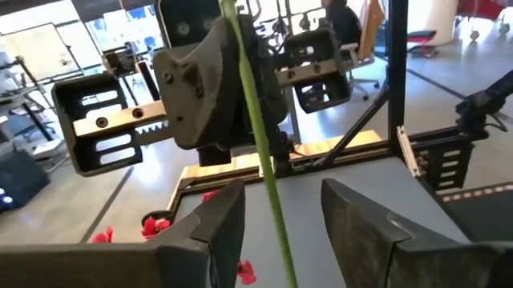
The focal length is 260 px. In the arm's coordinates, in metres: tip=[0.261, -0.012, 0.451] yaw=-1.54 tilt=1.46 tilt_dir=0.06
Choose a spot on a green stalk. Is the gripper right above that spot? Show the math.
Green stalk: pixel (232, 16)
Going straight down, the gripper lands: below the image
Offset right in the image ≈ -0.006 m
Offset up in the image ≈ 0.026 m
Image right, in the arm's axes = (cos(yaw), sin(yaw)) = (cos(-1.54), sin(-1.54)) = (0.031, -1.000)
Image up, in the arm's axes = (-sin(yaw), cos(yaw)) = (1.000, 0.031)
Move = offset right * image right + offset up * image up = -0.006 * (0.031, -1.000) + 0.026 * (1.000, 0.031) = (0.026, 0.007) m
Goal = tip + move = (0.261, -0.012) + (0.026, 0.007) = (0.287, -0.005) m
Length of the move = sqrt(0.026^2 + 0.007^2) = 0.027 m
Lined up (within 0.02 m)? 0.027 >= 0.02, so no
